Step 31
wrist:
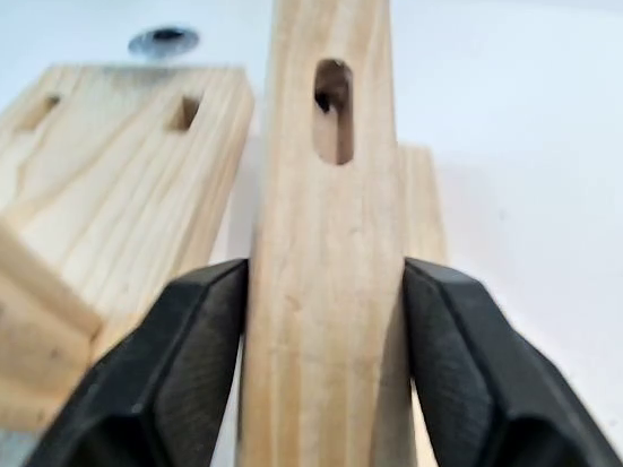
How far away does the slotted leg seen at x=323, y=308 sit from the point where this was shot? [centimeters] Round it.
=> about 8 centimeters
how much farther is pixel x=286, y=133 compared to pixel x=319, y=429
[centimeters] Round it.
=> about 3 centimeters
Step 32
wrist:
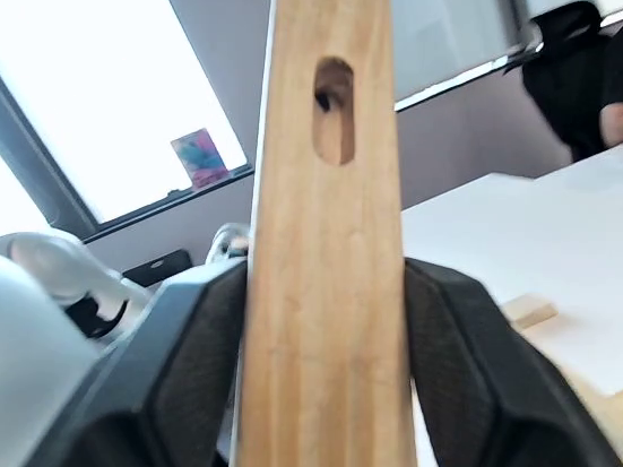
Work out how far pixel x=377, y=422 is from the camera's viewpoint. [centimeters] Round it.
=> about 8 centimeters
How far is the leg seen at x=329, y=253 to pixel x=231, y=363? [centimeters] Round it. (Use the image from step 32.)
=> about 4 centimeters
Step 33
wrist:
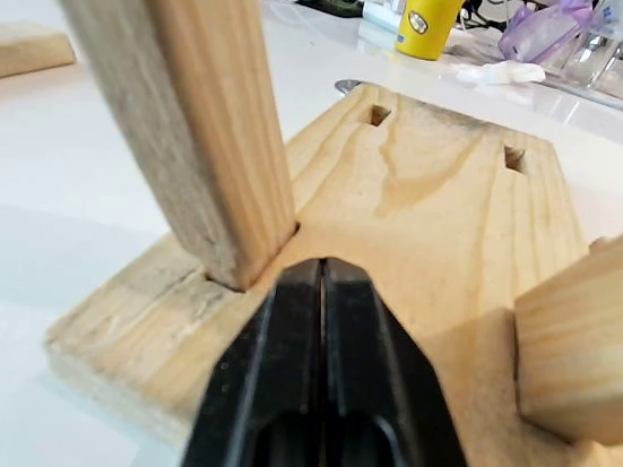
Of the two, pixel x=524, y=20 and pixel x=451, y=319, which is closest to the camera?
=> pixel x=451, y=319
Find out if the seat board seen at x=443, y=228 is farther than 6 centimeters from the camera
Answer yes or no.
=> yes
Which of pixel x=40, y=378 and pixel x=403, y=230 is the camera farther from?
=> pixel x=403, y=230
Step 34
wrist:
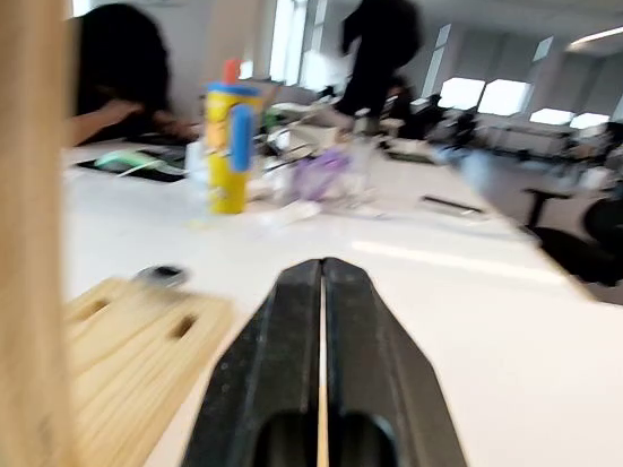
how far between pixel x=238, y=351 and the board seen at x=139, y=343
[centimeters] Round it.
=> about 24 centimeters
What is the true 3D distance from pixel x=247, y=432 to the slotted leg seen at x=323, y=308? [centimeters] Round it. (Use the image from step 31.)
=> about 3 centimeters
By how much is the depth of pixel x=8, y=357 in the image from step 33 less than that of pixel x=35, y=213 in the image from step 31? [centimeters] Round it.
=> 5 centimeters
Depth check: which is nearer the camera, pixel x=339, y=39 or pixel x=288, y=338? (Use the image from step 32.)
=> pixel x=288, y=338
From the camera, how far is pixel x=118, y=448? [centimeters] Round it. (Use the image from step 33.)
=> about 8 centimeters
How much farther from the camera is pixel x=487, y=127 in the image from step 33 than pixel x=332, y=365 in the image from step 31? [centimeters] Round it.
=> 15 centimeters
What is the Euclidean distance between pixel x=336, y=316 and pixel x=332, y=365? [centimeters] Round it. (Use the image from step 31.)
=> about 1 centimeter
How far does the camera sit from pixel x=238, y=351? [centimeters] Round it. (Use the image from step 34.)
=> about 6 centimeters
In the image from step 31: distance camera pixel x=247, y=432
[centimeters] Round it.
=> about 7 centimeters
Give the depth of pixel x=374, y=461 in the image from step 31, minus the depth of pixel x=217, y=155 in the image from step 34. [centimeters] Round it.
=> -54 centimeters
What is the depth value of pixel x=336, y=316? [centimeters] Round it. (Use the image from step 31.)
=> about 8 centimeters
